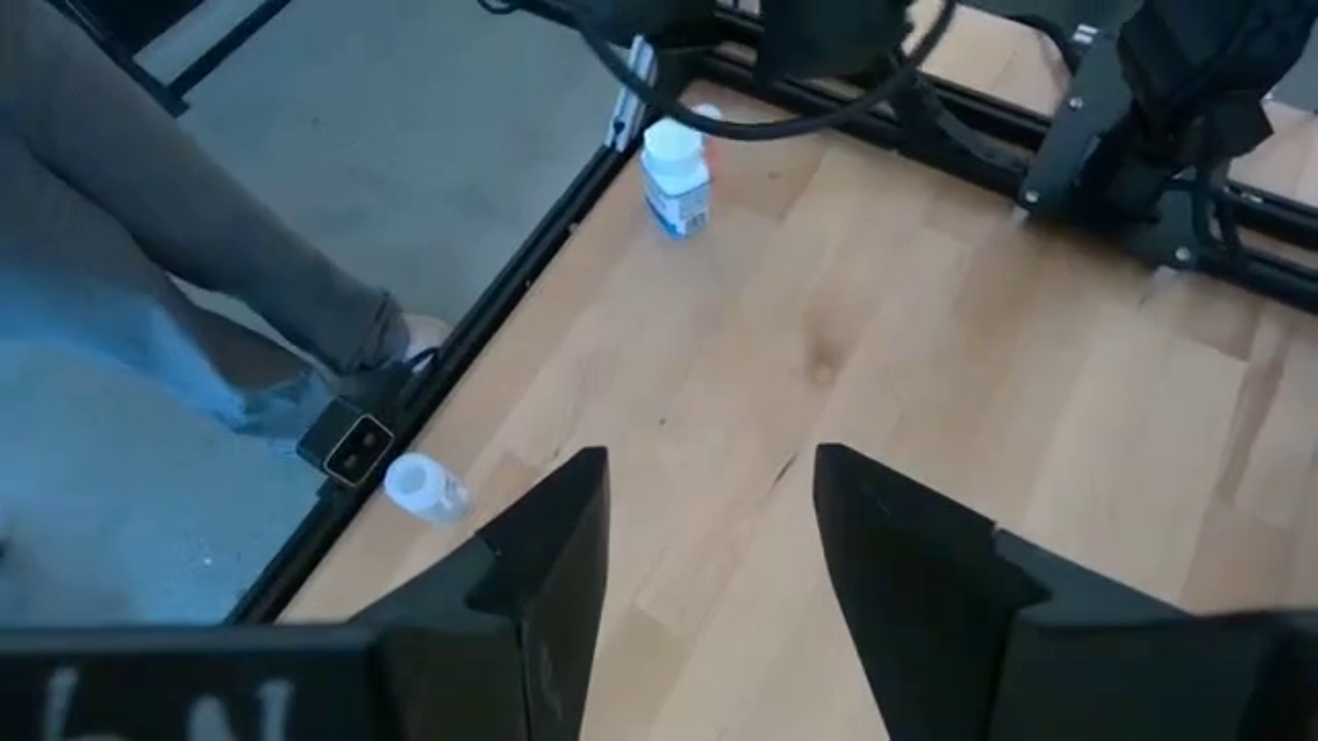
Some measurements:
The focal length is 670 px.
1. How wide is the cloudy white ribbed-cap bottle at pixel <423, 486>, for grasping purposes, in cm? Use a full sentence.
The estimated width of the cloudy white ribbed-cap bottle at pixel <423, 486> is 3.2 centimetres.
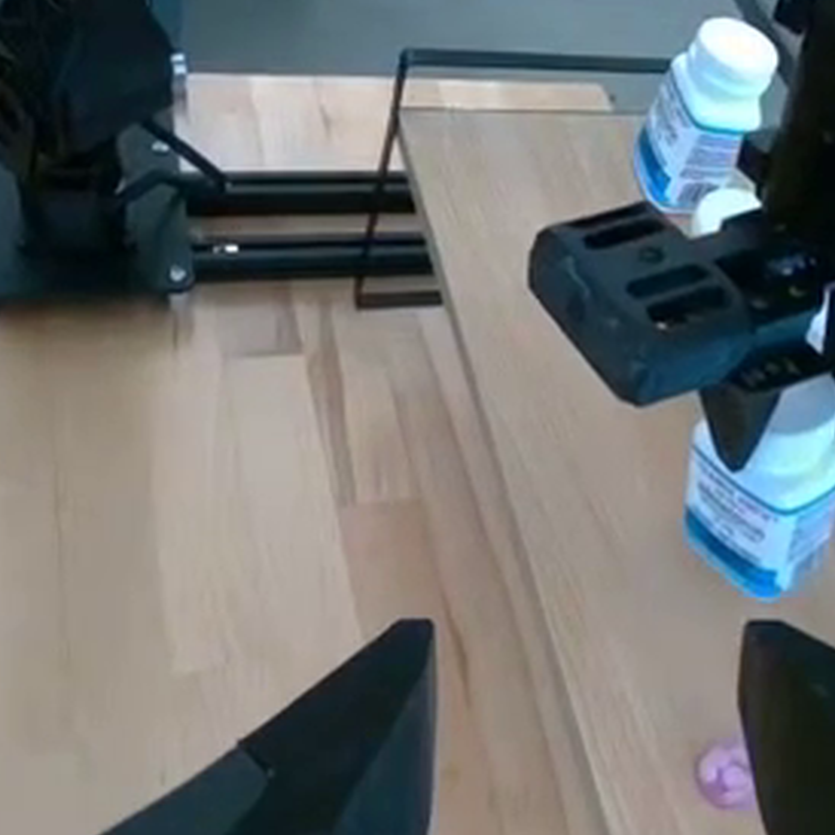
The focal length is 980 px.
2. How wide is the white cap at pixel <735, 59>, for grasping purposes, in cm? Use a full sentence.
The estimated width of the white cap at pixel <735, 59> is 4.1 centimetres.
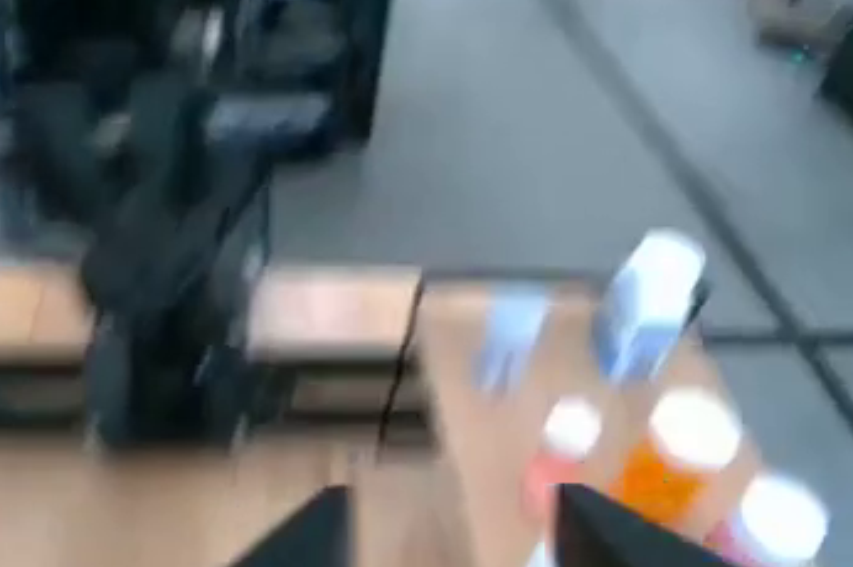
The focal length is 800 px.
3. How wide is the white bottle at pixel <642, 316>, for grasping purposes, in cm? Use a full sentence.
The estimated width of the white bottle at pixel <642, 316> is 4.8 centimetres.
